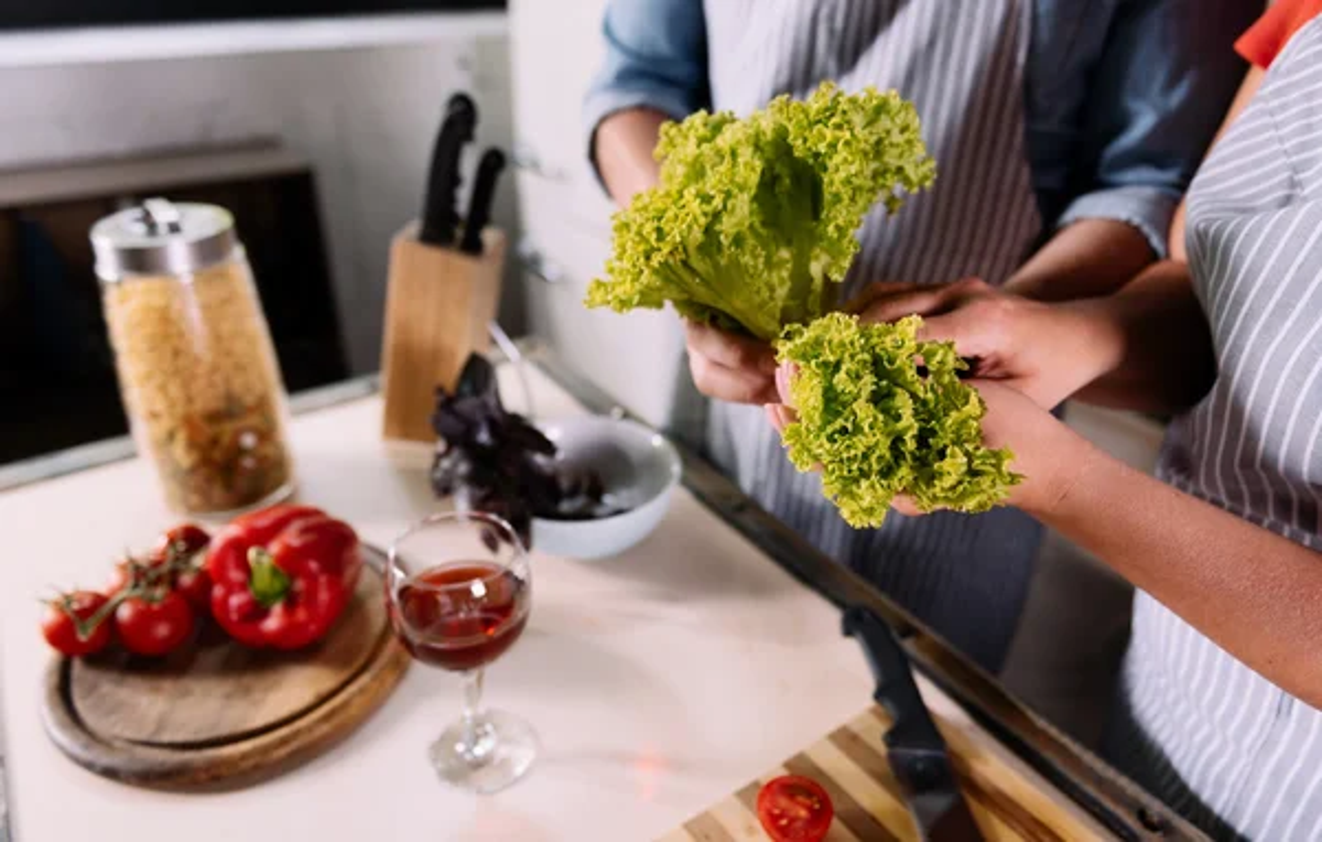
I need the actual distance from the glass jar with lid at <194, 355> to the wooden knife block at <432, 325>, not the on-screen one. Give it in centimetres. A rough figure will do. 20 centimeters
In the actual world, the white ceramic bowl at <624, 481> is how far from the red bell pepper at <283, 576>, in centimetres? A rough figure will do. 29 centimeters
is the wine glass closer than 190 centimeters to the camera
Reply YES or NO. YES
